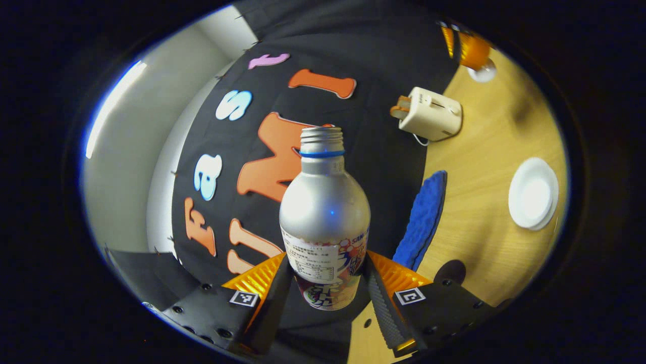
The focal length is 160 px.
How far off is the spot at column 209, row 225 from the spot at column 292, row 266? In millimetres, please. Roughly 713 millimetres.
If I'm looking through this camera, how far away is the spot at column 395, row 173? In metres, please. Somewhere near 0.529 metres.
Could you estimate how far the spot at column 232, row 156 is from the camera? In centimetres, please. 59.6 centimetres.
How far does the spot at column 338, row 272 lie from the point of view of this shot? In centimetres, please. Estimated at 9.5 centimetres.
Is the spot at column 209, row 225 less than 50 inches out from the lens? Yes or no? yes
